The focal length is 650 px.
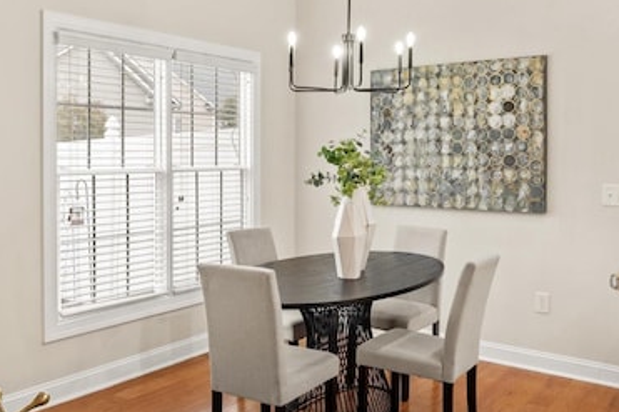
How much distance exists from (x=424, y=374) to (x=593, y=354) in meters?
1.59

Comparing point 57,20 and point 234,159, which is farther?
point 234,159

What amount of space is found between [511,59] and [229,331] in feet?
8.41

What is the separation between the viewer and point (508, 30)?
4.10 meters

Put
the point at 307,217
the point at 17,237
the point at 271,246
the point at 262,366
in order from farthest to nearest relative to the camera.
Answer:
the point at 307,217, the point at 271,246, the point at 17,237, the point at 262,366

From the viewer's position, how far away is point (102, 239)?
3735 mm

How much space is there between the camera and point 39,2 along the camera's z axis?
10.7 ft

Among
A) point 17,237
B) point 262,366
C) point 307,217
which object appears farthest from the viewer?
point 307,217

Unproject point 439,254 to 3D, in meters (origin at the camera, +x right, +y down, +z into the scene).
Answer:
(0.78, 0.28, 3.96)

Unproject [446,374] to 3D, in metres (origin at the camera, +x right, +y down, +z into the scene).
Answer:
(0.58, 0.72, 2.86)

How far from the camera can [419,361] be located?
9.59 ft

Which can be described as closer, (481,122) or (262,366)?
(262,366)

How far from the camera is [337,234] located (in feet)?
10.4

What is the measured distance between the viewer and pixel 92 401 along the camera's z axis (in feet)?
11.7

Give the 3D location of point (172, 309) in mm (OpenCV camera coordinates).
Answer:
(-877, 656, 4184)

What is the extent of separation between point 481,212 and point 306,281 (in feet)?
5.45

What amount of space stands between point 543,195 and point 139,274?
8.24ft

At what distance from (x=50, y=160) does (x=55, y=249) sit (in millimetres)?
477

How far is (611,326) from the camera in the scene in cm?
391

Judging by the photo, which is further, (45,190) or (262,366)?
(45,190)

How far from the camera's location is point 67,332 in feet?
11.6

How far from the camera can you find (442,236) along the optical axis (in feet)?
13.0

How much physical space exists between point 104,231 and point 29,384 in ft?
2.93
